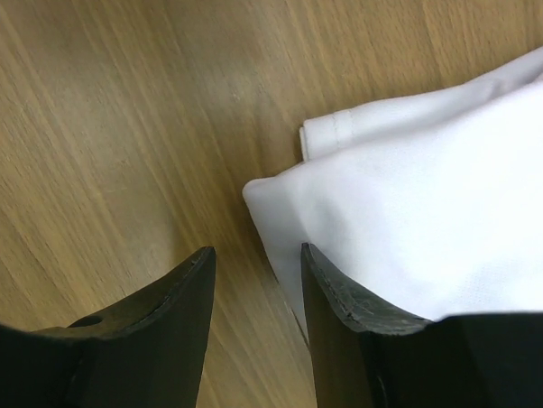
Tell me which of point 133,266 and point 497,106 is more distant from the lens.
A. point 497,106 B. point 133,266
B
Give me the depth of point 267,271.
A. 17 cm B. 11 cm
A
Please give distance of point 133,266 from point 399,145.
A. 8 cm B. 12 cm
B
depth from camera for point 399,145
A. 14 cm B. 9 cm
A
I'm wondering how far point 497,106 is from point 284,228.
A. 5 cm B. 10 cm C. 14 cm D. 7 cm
B
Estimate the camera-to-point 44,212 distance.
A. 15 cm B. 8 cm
A
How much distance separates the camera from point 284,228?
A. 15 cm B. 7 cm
A
